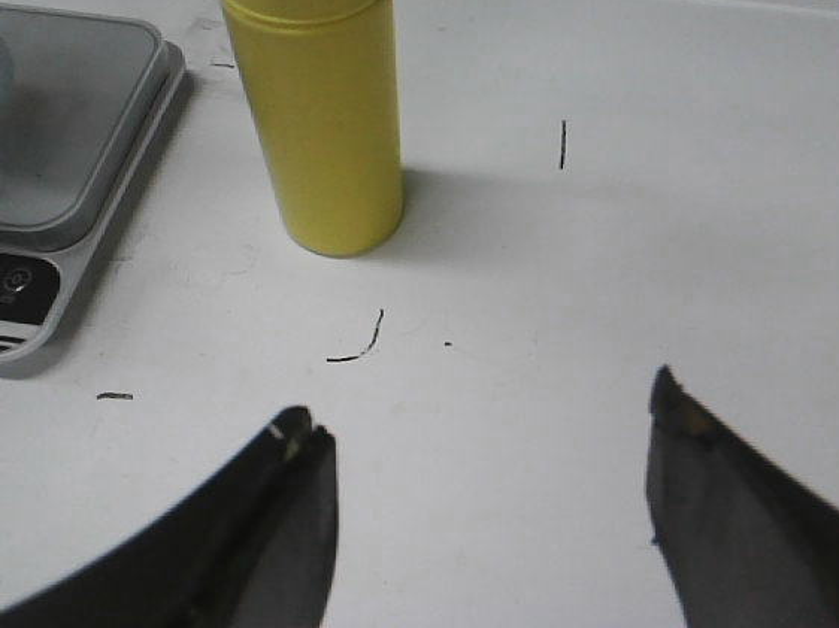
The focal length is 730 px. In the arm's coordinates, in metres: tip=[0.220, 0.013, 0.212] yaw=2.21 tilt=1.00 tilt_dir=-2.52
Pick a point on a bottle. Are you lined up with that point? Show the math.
Bottle: at (311, 91)
Spot straight below the gripper: below the picture
Offset right in the picture ≈ -0.063 m
Offset up in the picture ≈ 0.172 m
Picture right, in the arm's axes = (cos(yaw), sin(yaw)) = (cos(2.21), sin(2.21)) = (-0.597, 0.803)
Picture up, in the arm's axes = (-sin(yaw), cos(yaw)) = (-0.803, -0.597)
Move = offset right · picture right + offset up · picture up = -0.063 · (-0.597, 0.803) + 0.172 · (-0.803, -0.597) = (-0.101, -0.153) m
Target = tip + move = (0.220, 0.013) + (-0.101, -0.153) = (0.119, -0.140) m
Distance to move = √((-0.101)² + (-0.153)²) = 0.183 m
Lined up (within 0.02 m)? 0.183 ≥ 0.02, so no
